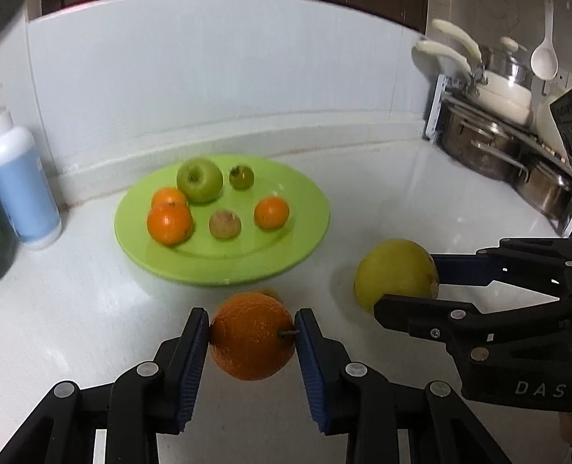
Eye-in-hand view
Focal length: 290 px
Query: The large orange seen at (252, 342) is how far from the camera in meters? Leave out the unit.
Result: 0.108
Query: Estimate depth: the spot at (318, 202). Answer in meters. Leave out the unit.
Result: 0.303
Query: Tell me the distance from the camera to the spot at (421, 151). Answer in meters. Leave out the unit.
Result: 0.540
